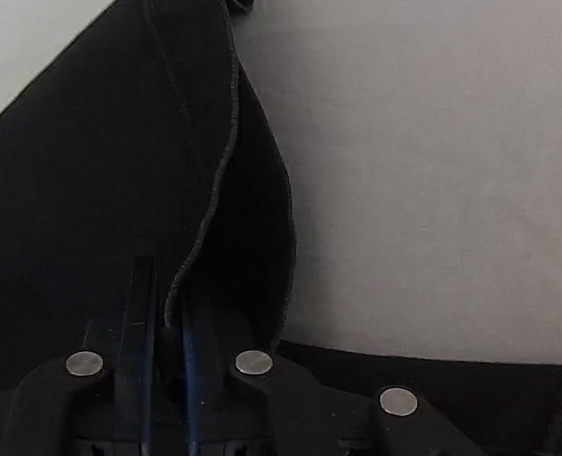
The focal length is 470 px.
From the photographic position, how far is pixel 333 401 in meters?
0.082

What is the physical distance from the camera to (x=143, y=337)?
9.1cm

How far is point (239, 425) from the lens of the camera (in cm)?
7.5

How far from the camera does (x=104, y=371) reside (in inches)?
3.05

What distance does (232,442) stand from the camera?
0.073 metres

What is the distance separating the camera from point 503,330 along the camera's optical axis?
97 mm

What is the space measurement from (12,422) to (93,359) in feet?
0.069

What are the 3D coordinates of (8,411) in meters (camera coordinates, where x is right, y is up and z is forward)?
(-0.044, -0.034, 0.067)

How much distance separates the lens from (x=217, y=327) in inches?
3.85

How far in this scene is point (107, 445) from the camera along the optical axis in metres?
0.069

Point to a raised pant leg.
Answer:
[102,154]

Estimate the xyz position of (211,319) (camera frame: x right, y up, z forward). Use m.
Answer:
(-0.014, -0.020, 0.099)
